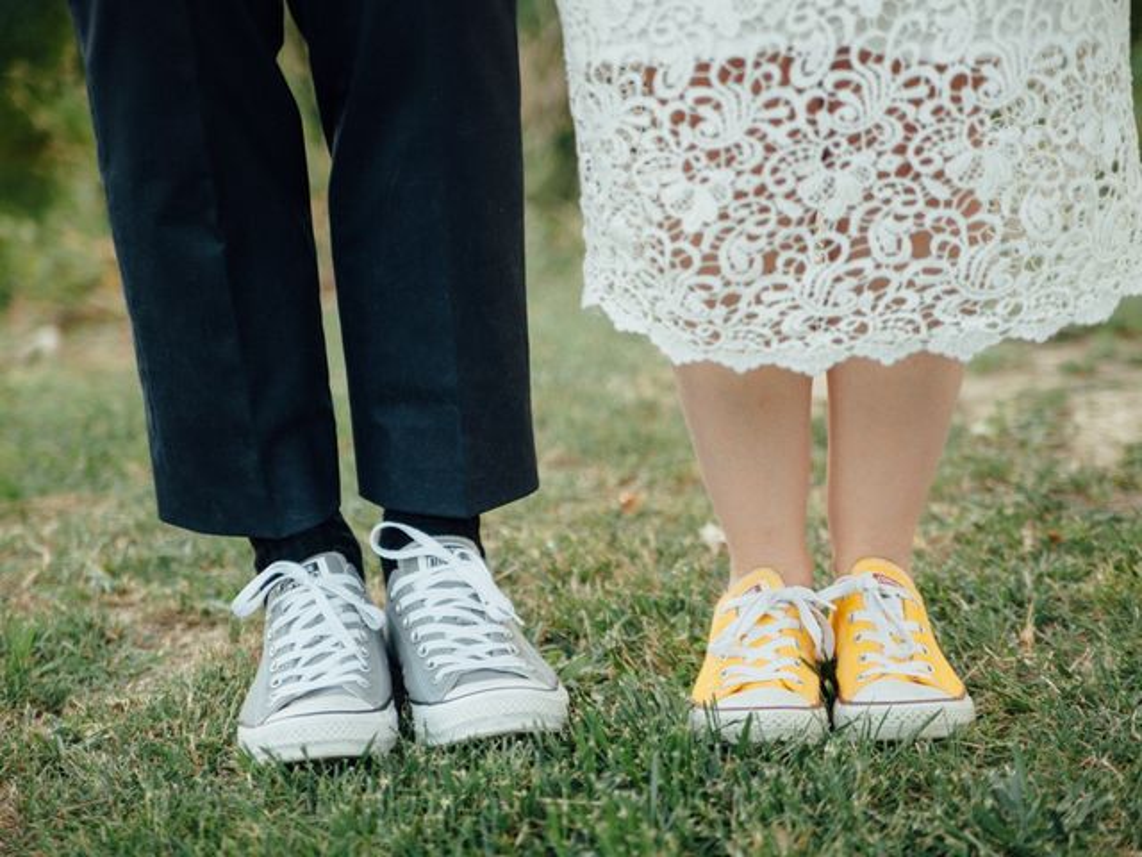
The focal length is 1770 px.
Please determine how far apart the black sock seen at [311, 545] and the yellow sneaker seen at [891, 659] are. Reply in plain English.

In the real scene, the black sock seen at [311, 545] and the yellow sneaker seen at [891, 659] are separated by 40.1 centimeters, point to point.

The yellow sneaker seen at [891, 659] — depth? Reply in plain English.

The distance from the camera to the yellow sneaker seen at [891, 659] is 115.3 centimeters.

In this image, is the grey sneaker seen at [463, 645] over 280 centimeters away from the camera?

no

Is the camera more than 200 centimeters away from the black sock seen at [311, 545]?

no

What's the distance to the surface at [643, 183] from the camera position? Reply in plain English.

The surface at [643, 183] is at a depth of 113.1 centimeters.

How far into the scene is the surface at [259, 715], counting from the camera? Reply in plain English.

The depth of the surface at [259, 715] is 114.5 centimeters.

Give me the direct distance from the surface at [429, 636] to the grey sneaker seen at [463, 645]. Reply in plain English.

From the surface at [429, 636] to the grey sneaker seen at [463, 645] it is 2.8 centimeters.

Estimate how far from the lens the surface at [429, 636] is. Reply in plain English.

By my estimate, the surface at [429, 636] is 117.6 centimeters from the camera.

